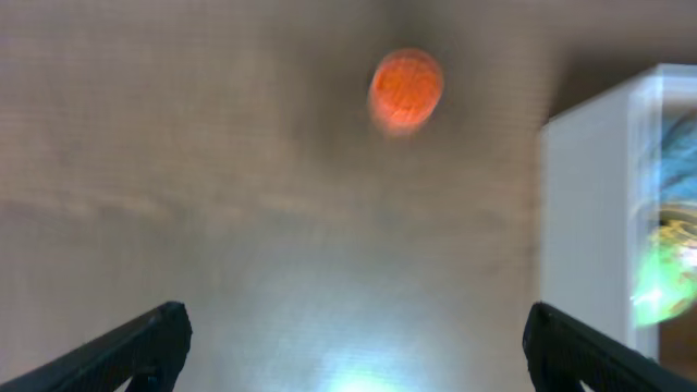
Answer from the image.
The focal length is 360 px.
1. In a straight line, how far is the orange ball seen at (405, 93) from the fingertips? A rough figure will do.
8in
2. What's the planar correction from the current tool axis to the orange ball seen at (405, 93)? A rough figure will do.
2in right; 1in up
